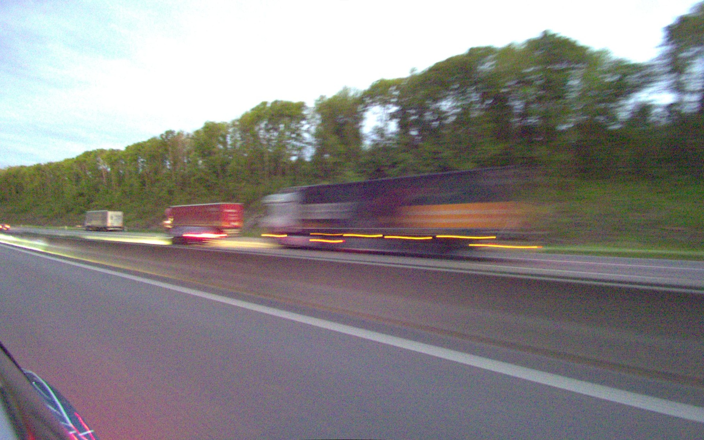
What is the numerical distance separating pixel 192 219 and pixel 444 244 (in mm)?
39441

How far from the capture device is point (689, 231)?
106 ft

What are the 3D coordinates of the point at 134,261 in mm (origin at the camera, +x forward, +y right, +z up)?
(11960, -6920, -1372)

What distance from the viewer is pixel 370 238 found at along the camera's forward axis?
20509 mm

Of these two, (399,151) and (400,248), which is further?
(399,151)

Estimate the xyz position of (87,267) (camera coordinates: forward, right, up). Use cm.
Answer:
(1282, -906, -167)

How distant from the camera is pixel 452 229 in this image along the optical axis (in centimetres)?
1679

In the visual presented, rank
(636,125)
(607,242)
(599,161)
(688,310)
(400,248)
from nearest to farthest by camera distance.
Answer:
(688,310)
(400,248)
(607,242)
(636,125)
(599,161)

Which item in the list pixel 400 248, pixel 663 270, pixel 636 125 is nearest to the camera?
pixel 663 270

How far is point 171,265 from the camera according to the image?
10.3 metres

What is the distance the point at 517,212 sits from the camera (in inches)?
590

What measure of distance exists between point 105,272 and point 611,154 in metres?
55.8

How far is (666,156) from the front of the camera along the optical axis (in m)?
43.5

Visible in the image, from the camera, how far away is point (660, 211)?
36973 millimetres

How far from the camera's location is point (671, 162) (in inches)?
1740

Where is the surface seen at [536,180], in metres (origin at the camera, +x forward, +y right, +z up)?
(14.50, 7.53, 1.47)

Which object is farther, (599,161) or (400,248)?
(599,161)

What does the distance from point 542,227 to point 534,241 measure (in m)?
0.95

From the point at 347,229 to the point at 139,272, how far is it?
11.7 metres

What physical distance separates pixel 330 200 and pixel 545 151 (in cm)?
3783

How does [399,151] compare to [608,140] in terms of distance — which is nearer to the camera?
[608,140]

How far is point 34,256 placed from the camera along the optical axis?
18.1 metres

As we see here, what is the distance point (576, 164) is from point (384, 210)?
46718 mm
